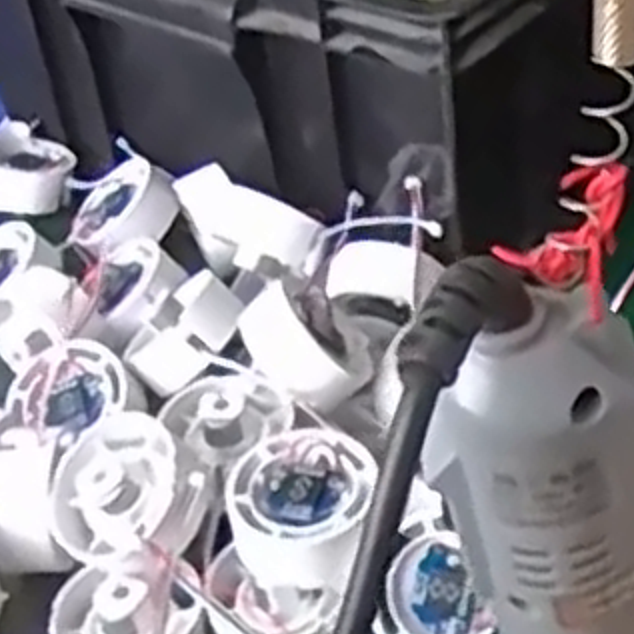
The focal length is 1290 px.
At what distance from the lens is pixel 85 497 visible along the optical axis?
1.577 ft

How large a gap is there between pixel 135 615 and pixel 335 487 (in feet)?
0.270

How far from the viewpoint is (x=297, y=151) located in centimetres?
63.5

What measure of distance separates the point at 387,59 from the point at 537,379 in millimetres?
332

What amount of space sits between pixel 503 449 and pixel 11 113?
58.1 cm

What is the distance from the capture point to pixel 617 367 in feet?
0.726

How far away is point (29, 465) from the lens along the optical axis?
19.79 inches

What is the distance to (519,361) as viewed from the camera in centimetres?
21.7

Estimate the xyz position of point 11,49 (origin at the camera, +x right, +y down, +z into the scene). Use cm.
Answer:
(-17.3, -15.1, 72.2)

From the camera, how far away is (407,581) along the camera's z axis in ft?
1.487

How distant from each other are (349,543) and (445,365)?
270 millimetres

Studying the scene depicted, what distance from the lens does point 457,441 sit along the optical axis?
0.233 meters

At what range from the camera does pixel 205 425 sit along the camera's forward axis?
1.685ft

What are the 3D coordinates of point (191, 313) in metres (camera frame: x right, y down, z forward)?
(-0.054, -0.002, 0.557)

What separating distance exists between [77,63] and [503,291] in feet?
1.651

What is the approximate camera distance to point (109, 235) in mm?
643

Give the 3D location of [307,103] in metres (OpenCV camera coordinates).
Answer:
(-0.005, -0.103, 0.617)
